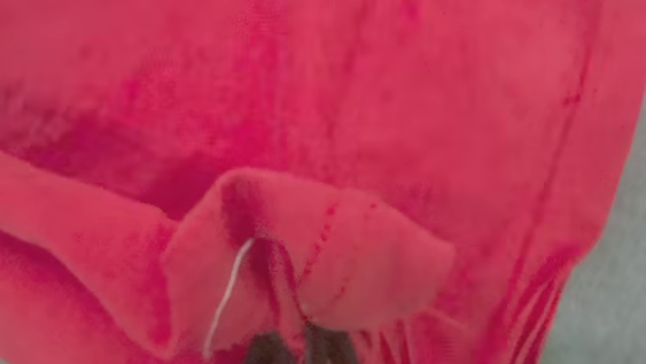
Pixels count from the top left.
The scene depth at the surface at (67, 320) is 5.8 in.
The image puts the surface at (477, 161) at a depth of 6.4 in.
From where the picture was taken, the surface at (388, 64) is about 6.9 in away.
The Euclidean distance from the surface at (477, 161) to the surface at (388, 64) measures 1.6 in.
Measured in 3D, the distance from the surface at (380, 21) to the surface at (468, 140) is 1.9 in.
